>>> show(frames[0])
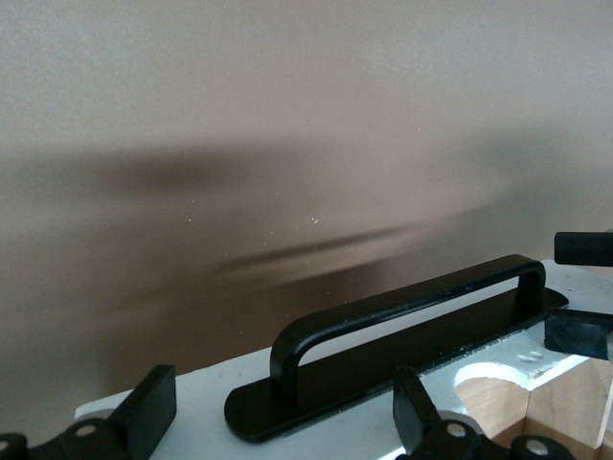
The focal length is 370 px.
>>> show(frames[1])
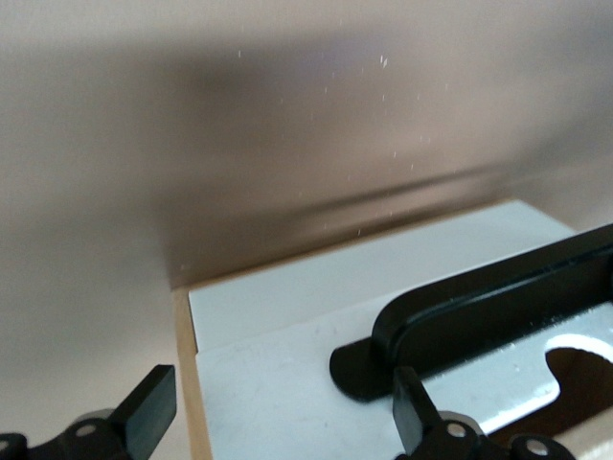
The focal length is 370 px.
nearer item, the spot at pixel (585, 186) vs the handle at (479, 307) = the handle at (479, 307)
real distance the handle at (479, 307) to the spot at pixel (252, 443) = 139 mm
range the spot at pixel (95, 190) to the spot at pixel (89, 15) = 96 mm
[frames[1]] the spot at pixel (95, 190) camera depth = 230 mm
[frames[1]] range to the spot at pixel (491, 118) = 327 mm
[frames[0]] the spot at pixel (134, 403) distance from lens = 120 mm
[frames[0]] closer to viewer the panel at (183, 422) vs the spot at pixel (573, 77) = the panel at (183, 422)
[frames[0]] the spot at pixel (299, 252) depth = 317 mm
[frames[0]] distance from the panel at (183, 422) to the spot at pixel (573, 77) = 517 mm
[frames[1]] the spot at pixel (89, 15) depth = 187 mm
